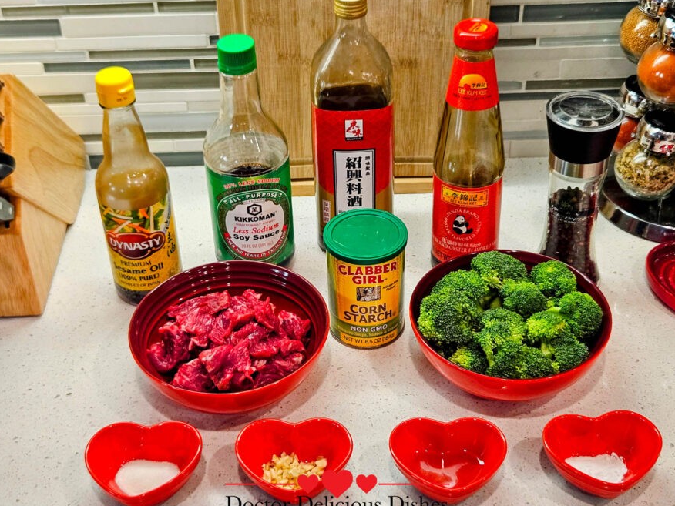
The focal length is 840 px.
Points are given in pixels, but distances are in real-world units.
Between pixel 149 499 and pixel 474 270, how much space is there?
461mm

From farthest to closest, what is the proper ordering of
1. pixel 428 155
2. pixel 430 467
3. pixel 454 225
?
pixel 428 155 > pixel 454 225 > pixel 430 467

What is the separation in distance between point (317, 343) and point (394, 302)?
0.11 m

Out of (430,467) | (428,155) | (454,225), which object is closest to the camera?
(430,467)

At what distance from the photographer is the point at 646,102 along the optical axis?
3.90 feet

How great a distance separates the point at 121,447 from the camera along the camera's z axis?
90 cm

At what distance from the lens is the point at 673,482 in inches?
34.8

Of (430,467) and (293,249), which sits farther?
(293,249)

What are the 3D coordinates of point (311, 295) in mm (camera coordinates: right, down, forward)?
(-32, 53, 1046)

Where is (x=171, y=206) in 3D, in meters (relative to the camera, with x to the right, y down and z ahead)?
(-0.21, -0.06, 1.08)

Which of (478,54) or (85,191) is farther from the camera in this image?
(85,191)

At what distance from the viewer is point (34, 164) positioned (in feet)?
3.84

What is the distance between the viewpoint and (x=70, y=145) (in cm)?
132

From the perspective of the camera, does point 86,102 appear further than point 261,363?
Yes

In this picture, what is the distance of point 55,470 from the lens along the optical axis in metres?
0.91

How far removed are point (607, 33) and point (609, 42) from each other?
0.05 ft

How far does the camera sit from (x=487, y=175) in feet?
3.63

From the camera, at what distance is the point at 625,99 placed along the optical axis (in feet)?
3.97

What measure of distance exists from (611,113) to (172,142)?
28.0 inches

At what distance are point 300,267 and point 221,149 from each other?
0.68 feet

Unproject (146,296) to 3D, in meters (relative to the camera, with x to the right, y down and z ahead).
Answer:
(-0.23, 0.05, 1.03)

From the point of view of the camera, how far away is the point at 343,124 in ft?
3.55

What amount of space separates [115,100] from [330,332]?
39 centimetres
